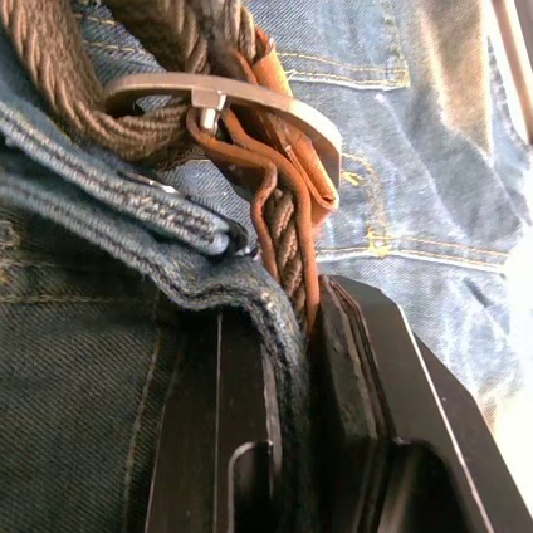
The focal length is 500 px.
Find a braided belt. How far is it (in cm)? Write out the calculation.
Position in the image: (275, 147)
Edge pixels: (152, 165), (265, 34)
Apparent span = √((265 − 152)² + (165 − 34)²) = 173 px
True span ≈ 3.0 cm
Distance from the camera = focal length × true span ÷ apparent span = 500 × 3.0 ÷ 173 = 8.7 cm
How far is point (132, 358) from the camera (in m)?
0.091
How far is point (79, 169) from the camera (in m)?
0.073
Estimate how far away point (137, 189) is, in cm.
7.6
